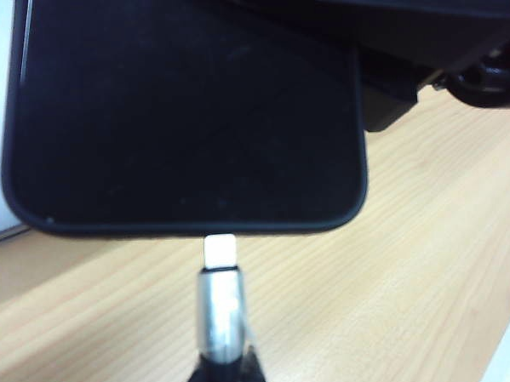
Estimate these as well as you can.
Prompt: How far does the plug @ column 220, row 289 sit from the gripper fingertips in cm?
Response: Approx. 2.4 centimeters

